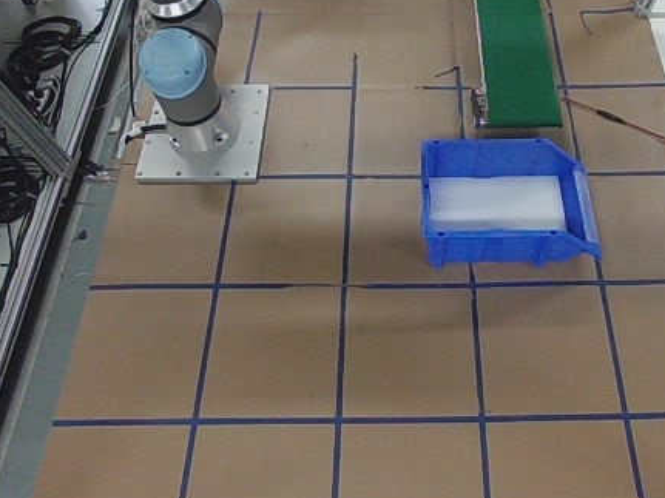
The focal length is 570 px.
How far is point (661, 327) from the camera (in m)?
1.02
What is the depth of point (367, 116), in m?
1.26
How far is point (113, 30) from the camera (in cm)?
230.4
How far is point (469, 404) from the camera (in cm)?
95.6
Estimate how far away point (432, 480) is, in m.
0.90
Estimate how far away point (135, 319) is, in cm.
103.1
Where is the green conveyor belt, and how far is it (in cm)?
(513, 34), 128.8 cm
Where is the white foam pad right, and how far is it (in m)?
(505, 201), 1.113 m
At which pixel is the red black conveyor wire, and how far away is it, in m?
(610, 116), 1.252 m
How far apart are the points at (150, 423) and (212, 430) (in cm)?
10.6
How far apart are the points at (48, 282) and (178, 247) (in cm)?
114.7
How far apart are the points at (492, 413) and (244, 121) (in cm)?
77.7
